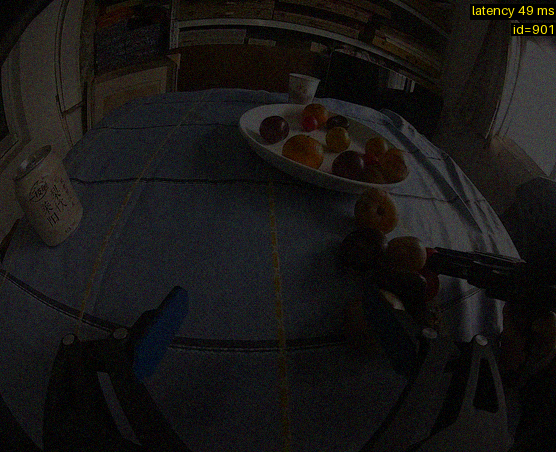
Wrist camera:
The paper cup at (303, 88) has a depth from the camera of 40cm.
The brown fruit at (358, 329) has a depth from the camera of 12cm.
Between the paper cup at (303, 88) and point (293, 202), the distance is 34cm.
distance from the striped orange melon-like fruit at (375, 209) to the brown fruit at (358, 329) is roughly 12cm
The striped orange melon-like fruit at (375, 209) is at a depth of 19cm.
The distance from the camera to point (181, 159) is 25cm.
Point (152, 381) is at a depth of 9cm.
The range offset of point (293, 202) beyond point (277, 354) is 10cm.
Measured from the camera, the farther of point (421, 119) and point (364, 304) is point (421, 119).
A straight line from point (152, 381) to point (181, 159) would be 24cm long.
